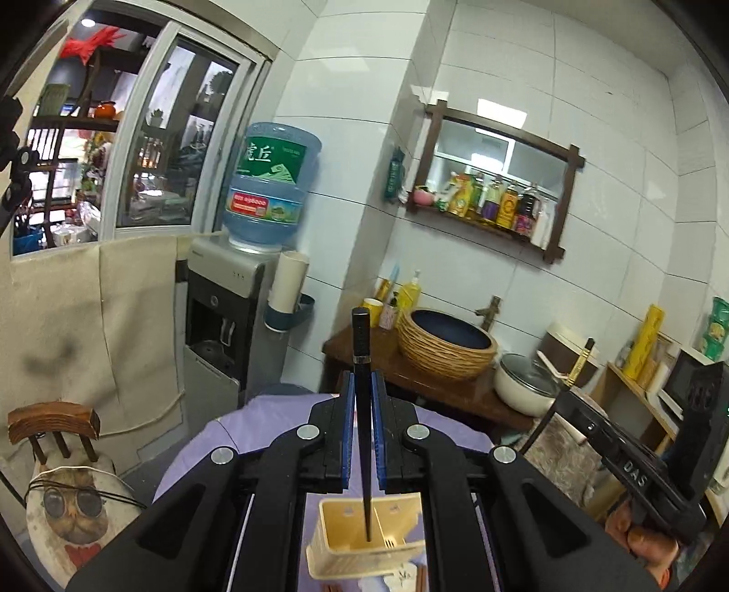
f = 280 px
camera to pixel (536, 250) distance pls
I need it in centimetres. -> 100.6 centimetres
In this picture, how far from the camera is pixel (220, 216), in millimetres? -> 924 millimetres
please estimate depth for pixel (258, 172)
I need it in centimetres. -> 70.8 centimetres
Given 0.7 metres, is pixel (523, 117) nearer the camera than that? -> no
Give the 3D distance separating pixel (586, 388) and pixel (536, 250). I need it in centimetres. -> 78.0 centimetres
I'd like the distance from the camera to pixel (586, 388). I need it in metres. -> 1.056 metres
